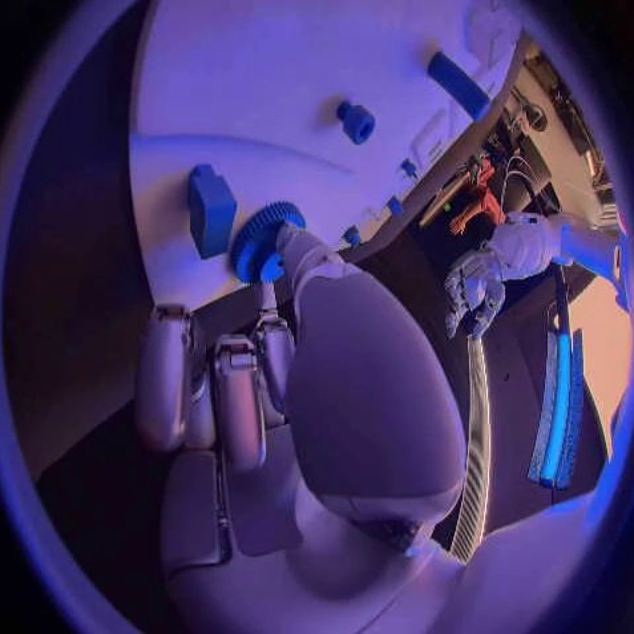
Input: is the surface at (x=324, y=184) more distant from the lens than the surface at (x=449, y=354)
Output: no
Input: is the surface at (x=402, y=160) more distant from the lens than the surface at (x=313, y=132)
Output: yes
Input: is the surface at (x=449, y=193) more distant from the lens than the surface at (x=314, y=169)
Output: yes
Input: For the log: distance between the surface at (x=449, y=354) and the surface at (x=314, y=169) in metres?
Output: ~1.976 meters
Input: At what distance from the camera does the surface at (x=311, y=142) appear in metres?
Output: ~0.071 meters
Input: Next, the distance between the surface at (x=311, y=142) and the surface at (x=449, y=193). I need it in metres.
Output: ~1.739 meters
